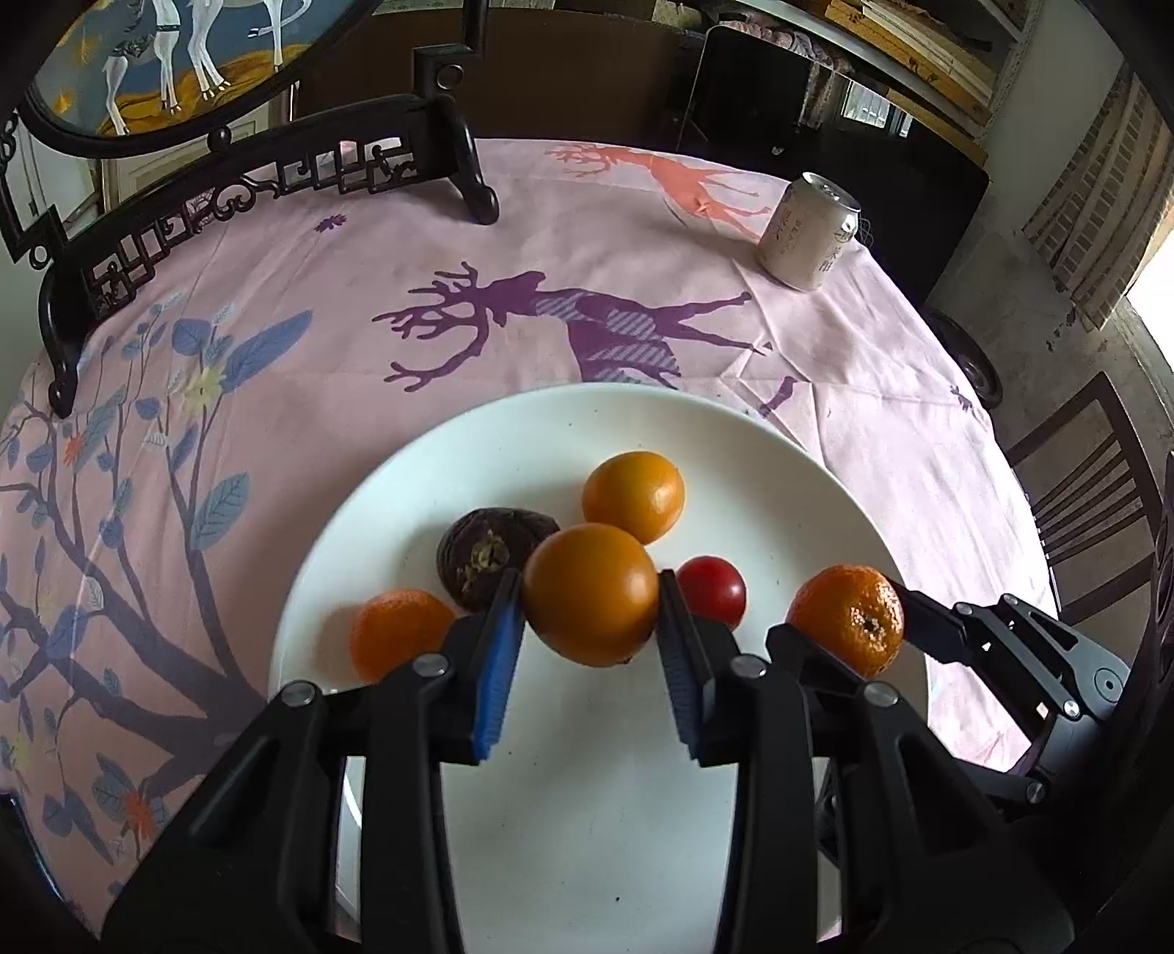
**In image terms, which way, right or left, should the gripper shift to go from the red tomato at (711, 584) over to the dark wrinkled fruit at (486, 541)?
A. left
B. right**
A

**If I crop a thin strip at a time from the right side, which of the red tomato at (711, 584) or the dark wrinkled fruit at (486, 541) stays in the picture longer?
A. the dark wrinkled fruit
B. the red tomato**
A

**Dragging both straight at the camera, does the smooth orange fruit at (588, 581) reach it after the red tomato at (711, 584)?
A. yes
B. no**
B

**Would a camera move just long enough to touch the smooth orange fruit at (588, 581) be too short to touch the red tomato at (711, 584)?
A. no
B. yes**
B

